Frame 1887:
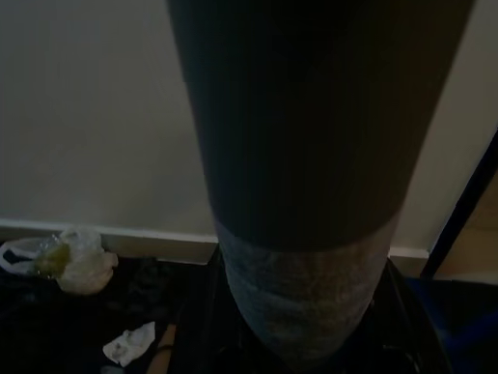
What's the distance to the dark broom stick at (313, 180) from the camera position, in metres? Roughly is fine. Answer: 0.05 m.
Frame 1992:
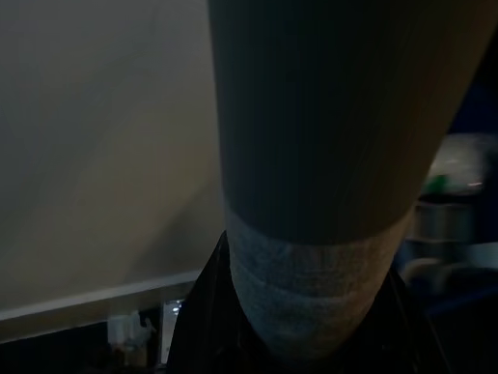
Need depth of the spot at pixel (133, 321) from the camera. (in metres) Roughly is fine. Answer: 0.76 m.
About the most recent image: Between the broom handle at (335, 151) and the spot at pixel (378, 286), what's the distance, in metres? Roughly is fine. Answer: 0.03 m.
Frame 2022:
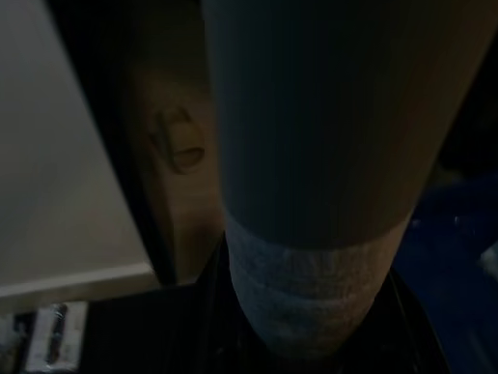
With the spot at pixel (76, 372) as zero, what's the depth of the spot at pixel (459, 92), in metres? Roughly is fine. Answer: -0.64 m.
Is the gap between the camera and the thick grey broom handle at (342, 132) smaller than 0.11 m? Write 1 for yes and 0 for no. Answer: 1
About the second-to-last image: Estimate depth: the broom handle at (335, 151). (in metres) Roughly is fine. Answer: 0.05 m.
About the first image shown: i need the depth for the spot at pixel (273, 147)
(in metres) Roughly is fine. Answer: 0.05 m.
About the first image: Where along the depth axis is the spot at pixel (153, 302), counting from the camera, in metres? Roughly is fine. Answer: 0.80 m.
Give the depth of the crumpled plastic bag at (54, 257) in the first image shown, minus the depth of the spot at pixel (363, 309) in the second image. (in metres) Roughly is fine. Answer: 0.74 m.
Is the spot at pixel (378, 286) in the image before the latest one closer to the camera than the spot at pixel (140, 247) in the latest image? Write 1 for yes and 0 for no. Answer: 1
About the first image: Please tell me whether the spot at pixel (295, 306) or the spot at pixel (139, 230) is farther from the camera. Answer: The spot at pixel (139, 230).
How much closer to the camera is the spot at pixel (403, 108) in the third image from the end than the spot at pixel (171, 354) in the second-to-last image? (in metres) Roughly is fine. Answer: 0.02 m.
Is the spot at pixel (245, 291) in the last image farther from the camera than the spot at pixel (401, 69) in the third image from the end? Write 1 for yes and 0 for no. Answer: 1
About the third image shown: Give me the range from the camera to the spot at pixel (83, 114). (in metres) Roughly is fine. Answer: 0.45 m.
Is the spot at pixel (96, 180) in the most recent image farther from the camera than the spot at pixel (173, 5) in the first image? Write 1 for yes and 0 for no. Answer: 1
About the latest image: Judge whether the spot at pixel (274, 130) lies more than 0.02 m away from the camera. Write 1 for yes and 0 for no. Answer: 1
